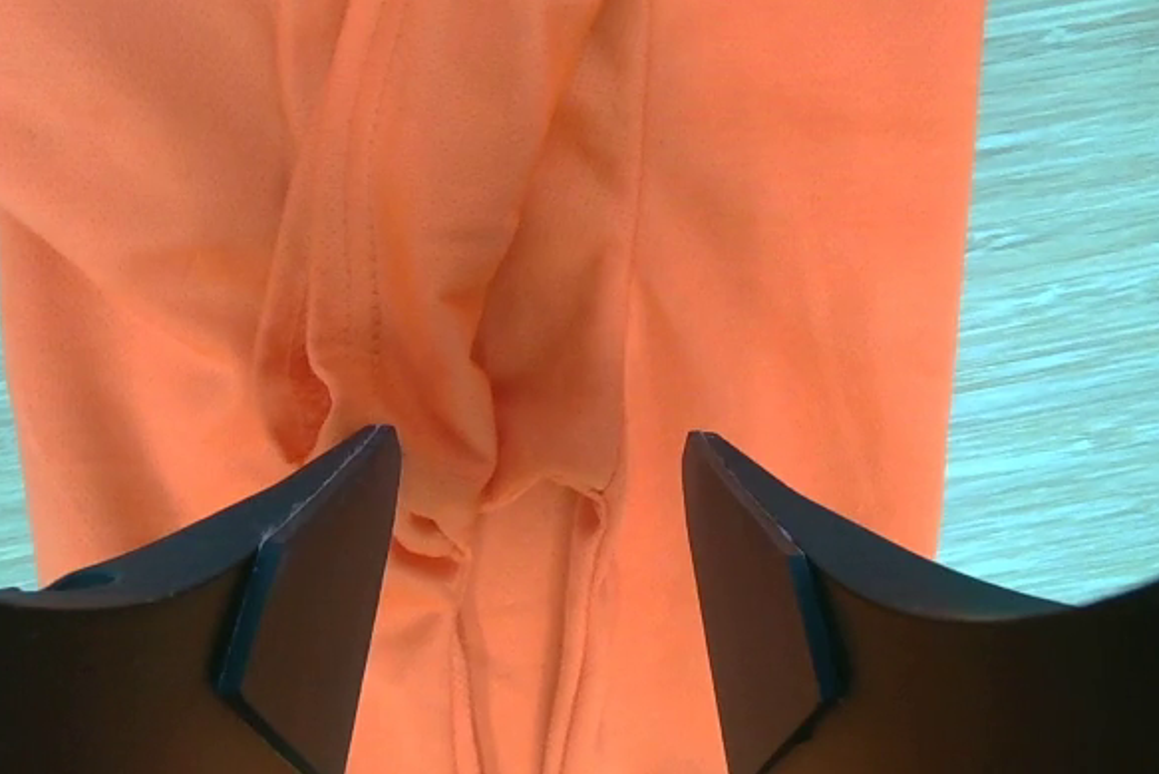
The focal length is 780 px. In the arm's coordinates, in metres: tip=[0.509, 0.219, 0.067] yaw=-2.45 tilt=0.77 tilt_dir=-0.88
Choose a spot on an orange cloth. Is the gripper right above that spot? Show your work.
Orange cloth: pixel (549, 180)
Where the gripper would land: (536, 418)
Offset right in the image ≈ 0.003 m
Offset up in the image ≈ 0.056 m
Image right, in the arm's axes = (cos(yaw), sin(yaw)) = (cos(-2.45), sin(-2.45)) = (-0.770, -0.638)
Image up, in the arm's axes = (-sin(yaw), cos(yaw)) = (0.638, -0.770)
Move = offset right · image right + offset up · image up = 0.003 · (-0.770, -0.638) + 0.056 · (0.638, -0.770) = (0.033, -0.045) m
Target = tip + move = (0.509, 0.219) + (0.033, -0.045) = (0.542, 0.174) m
Distance to move = √(0.033² + (-0.045)²) = 0.056 m
Lined up (within 0.02 m)? 0.056 ≥ 0.02, so no
